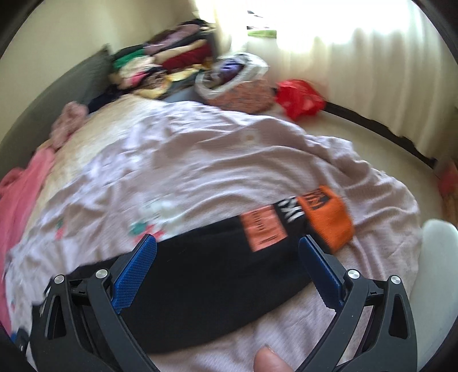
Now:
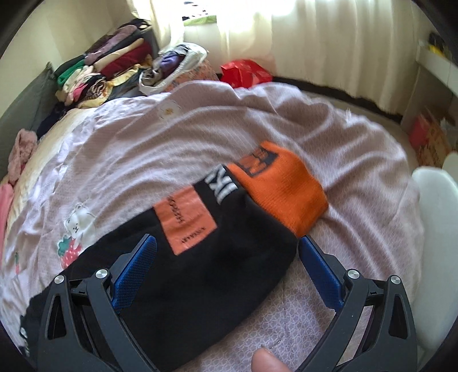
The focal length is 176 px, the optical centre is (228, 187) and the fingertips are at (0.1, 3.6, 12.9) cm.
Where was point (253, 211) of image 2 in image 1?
[311, 231]
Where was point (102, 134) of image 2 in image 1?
[186, 139]
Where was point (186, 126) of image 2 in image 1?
[268, 157]
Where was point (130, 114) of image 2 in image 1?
[211, 127]
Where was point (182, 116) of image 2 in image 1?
[264, 148]
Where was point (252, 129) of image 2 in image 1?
[315, 173]
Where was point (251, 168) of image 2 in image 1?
[312, 203]
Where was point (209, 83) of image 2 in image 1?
[286, 123]
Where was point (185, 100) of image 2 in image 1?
[265, 133]
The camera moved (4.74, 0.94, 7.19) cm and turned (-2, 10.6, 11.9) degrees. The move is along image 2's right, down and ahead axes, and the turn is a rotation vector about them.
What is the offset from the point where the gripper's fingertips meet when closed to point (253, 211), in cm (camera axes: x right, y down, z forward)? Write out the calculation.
Same point in image 1: (311, 231)
Lens distortion: too large to triangulate
Estimated depth ≈ 11.3 cm
Right of the camera = (x - centre x) · depth / focal length = (253 - 228) · 11.3 / 176 = 1.6 cm
Down from the camera = (y - centre y) · depth / focal length = (211 - 187) · 11.3 / 176 = 1.5 cm
From the fingertips = (right, down, depth) - fingertips = (1.6, 1.5, 11.3) - (0.1, 3.6, 12.9) = (1.5, -2.1, -1.6) cm
Between the fingers? no
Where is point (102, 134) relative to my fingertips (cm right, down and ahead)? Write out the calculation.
Same point in image 1: (186, 139)
Lens distortion: too large to triangulate
Estimated depth ≈ 22.9 cm
Right of the camera ≈ -20.9 cm
Down from the camera ≈ -8.9 cm
From the fingertips = (right, down, depth) - fingertips = (-20.9, -8.9, 22.9) - (0.1, 3.6, 12.9) = (-21.0, -12.5, 10.0) cm
Between the fingers? no
